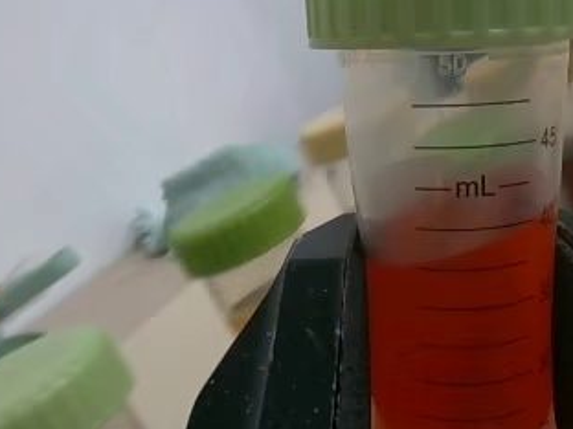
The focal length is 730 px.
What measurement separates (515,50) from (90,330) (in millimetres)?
105

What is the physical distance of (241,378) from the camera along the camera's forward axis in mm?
69

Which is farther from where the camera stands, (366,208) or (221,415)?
(366,208)

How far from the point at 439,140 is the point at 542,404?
3.7 centimetres

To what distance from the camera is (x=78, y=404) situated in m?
0.13

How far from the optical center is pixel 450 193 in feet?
0.25

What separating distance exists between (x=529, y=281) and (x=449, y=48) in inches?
1.13

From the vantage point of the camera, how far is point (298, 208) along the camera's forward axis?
191 mm

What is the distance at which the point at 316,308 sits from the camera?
7.5 centimetres

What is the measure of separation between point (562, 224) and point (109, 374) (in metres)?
0.09

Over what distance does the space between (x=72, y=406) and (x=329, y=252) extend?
0.214ft

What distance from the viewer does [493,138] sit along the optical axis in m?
0.07

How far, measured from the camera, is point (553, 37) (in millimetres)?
70

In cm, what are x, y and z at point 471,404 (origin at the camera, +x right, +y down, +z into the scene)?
(2.2, 2.3, 8.5)

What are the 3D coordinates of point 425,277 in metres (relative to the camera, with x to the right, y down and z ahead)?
(0.016, 0.007, 0.081)

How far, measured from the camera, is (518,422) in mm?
86

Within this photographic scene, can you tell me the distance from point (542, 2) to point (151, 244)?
649mm

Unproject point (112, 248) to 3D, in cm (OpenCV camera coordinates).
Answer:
(-17.3, 3.4, 76.6)

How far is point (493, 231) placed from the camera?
77mm
